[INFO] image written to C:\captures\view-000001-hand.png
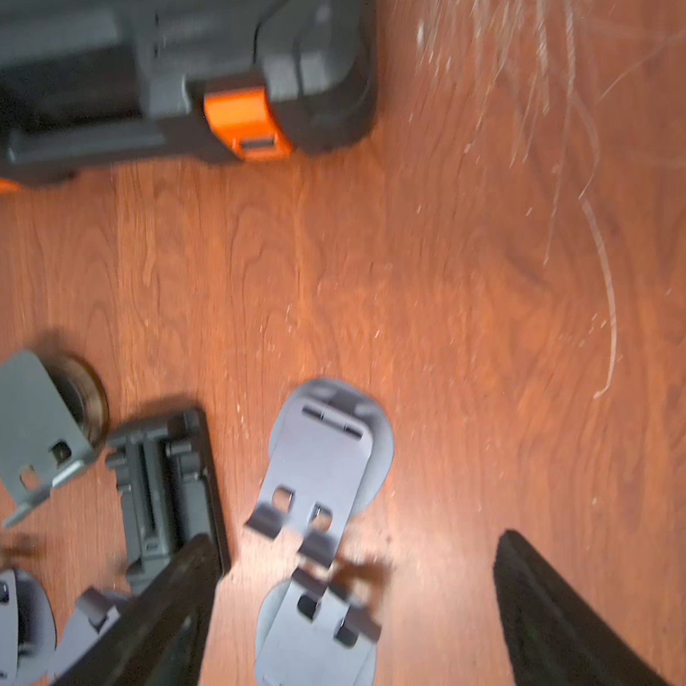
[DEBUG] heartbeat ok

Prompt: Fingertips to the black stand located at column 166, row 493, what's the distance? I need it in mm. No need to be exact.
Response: 215

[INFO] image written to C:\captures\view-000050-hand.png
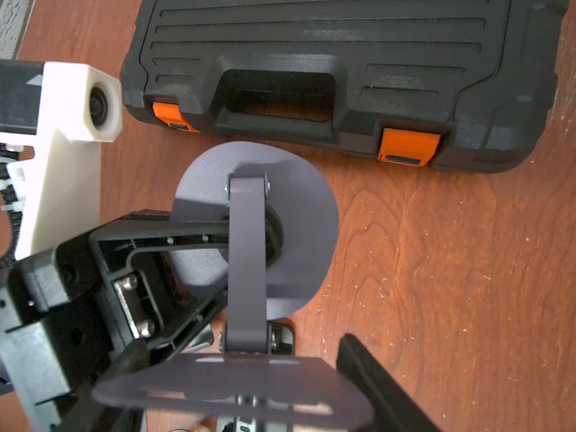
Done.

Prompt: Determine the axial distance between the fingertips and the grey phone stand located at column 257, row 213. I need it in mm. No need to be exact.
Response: 39

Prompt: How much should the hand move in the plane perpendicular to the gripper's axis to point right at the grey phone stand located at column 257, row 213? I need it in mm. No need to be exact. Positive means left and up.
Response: [-4, 28]

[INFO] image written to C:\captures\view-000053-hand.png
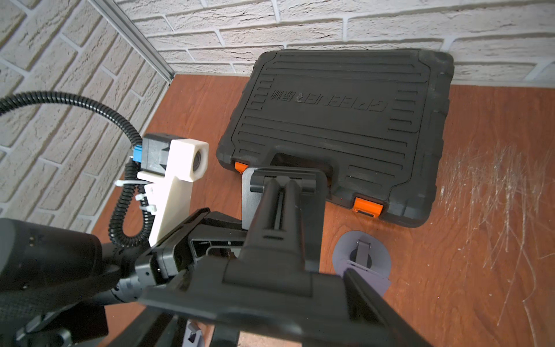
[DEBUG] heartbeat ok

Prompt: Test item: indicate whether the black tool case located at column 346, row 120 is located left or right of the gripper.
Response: right

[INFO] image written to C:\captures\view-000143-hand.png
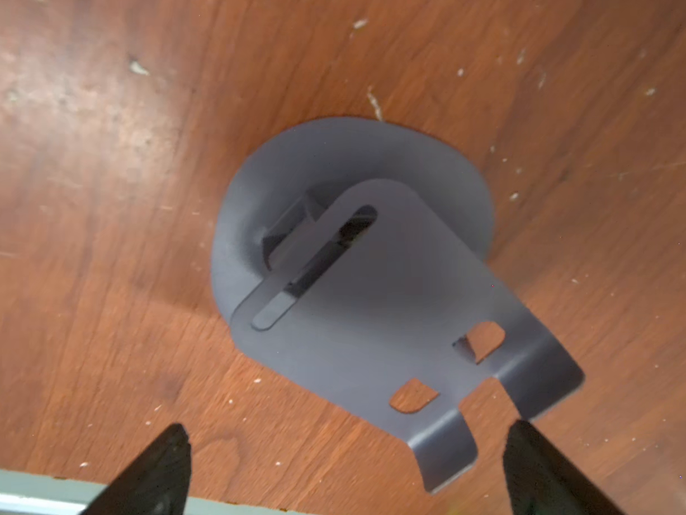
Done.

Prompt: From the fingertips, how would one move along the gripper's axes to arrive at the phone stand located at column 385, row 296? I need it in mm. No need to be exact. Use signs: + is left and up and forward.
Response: [-8, 31, 17]

